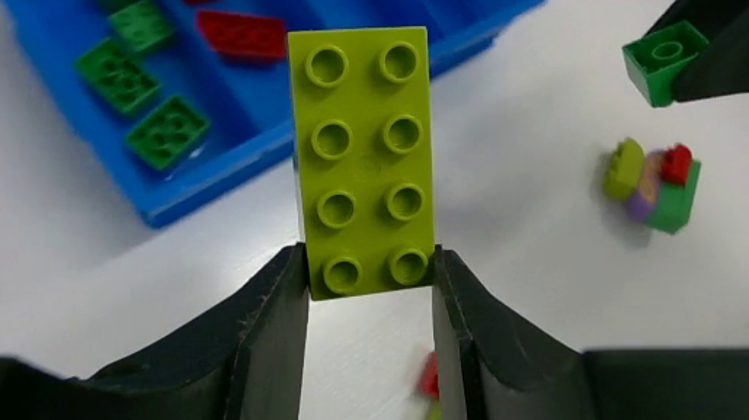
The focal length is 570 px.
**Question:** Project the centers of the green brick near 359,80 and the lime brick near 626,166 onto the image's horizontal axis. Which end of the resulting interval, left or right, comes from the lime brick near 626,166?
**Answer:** right

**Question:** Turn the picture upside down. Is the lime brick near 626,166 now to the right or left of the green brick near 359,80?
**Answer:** left

